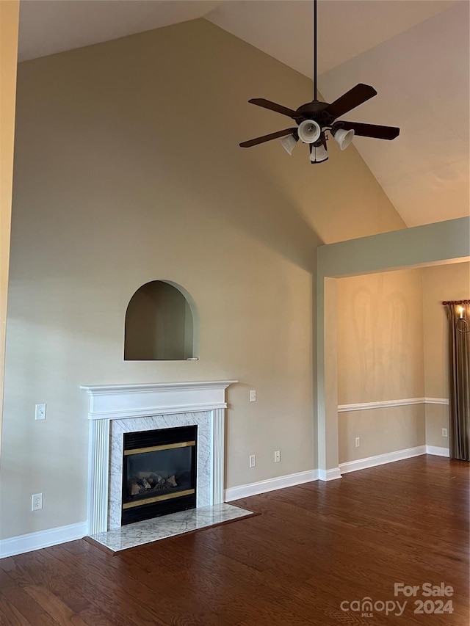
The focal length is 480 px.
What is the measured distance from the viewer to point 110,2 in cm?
330

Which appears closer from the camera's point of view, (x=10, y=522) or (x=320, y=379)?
(x=10, y=522)

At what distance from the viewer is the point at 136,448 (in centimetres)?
422

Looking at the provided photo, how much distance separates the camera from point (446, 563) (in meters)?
3.36

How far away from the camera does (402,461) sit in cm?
671

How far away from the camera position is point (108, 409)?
3984mm

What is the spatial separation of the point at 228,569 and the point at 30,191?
3.13m

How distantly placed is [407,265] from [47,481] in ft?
12.8

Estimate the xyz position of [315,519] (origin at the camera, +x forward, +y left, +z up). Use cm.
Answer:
(427, -72, -185)

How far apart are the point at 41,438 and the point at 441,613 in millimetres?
2908

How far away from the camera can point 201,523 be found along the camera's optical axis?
4.14 metres

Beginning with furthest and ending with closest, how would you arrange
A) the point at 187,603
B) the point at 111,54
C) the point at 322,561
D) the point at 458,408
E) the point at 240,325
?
the point at 458,408 > the point at 240,325 > the point at 111,54 > the point at 322,561 > the point at 187,603

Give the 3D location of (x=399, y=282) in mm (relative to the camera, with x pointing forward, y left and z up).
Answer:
(7059, -2422, 455)

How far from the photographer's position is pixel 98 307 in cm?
404

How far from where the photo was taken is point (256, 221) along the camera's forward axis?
5.32 metres

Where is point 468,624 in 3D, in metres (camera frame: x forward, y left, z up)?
(2.59, -1.27, -1.69)

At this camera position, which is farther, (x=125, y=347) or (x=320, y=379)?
(x=320, y=379)

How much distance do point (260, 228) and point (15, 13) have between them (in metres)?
4.04

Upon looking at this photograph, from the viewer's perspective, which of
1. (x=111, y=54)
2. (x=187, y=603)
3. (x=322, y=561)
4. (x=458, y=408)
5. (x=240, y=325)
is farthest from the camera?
(x=458, y=408)

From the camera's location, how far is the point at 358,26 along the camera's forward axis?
4957 millimetres

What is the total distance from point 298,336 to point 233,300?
1.06 m

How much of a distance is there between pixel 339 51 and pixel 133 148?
9.11 ft

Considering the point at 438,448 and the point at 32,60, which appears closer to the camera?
the point at 32,60
